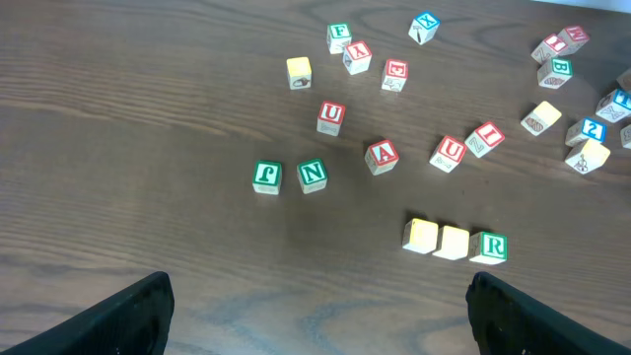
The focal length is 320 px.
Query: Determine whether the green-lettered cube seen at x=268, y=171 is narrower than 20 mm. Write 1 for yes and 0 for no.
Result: 0
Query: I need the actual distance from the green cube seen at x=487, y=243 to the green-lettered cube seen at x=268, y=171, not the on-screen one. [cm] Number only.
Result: 26.2
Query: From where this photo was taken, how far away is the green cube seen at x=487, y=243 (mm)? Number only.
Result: 358
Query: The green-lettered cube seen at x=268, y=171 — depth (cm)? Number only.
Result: 37.7
